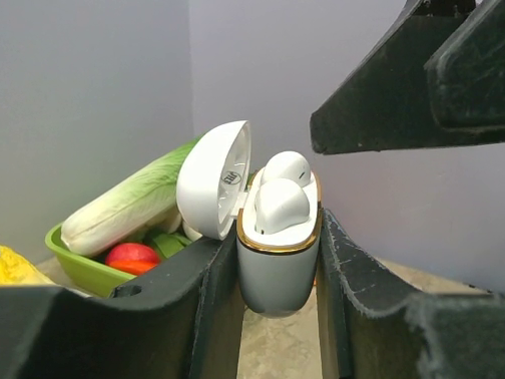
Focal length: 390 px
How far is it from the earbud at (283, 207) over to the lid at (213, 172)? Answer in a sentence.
As the crow flies, the earbud at (283, 207) to the lid at (213, 172) is 2.0 cm.
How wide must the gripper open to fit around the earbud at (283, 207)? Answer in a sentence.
The span of the earbud at (283, 207) from edge to edge is 1.4 cm.
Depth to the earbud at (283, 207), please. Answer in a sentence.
From where the picture was taken, the earbud at (283, 207) is about 10.2 cm away.
